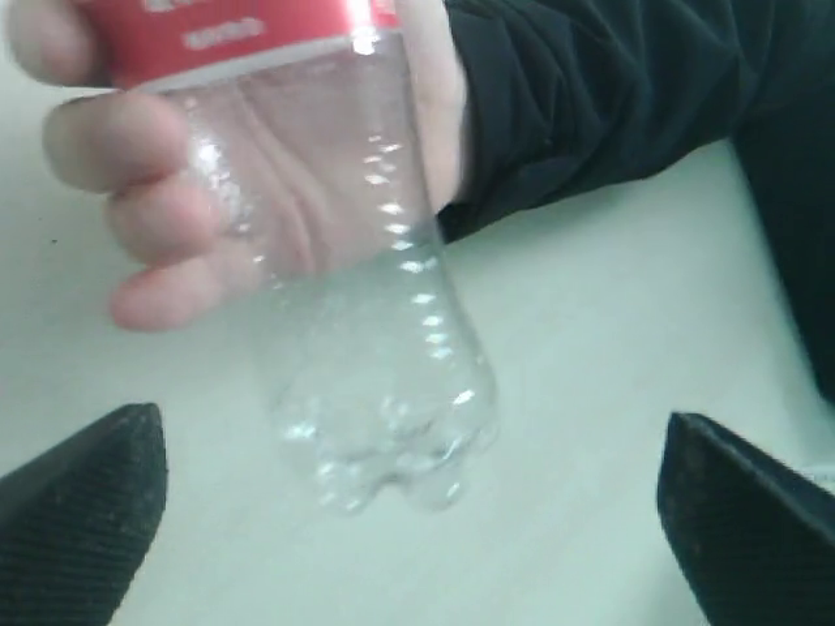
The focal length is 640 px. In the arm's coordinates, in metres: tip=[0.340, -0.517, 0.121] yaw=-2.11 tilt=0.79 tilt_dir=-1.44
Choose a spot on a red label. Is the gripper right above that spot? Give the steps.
Red label: at (154, 38)
Spot straight below the gripper: (176, 404)
Offset right in the picture ≈ -0.042 m
Offset up in the picture ≈ 0.081 m
Picture right, in the arm's axes = (cos(yaw), sin(yaw)) = (cos(-2.11), sin(-2.11)) = (-0.513, -0.858)
Picture up, in the arm's axes = (-sin(yaw), cos(yaw)) = (0.858, -0.513)
Move = offset right · picture right + offset up · picture up = -0.042 · (-0.513, -0.858) + 0.081 · (0.858, -0.513) = (0.091, -0.006) m
New position = tip + move = (0.340, -0.517) + (0.091, -0.006) = (0.431, -0.523) m
Distance to move = √(0.091² + (-0.006)²) = 0.091 m
Lined up (within 0.02 m)? 0.091 ≥ 0.02, so no
